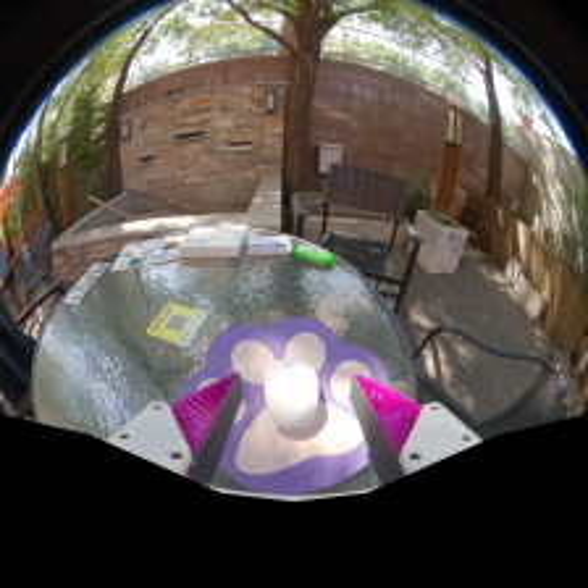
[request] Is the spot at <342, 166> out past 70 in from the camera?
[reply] Nope
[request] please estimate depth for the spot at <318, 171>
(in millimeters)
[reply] Estimated at 2917 mm.
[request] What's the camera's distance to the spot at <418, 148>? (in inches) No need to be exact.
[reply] Around 106 in.
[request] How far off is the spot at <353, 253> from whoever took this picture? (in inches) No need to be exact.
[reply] 48 in.
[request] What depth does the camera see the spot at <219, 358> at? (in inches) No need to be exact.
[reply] Depth: 12 in.
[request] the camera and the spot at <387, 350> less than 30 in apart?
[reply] Yep
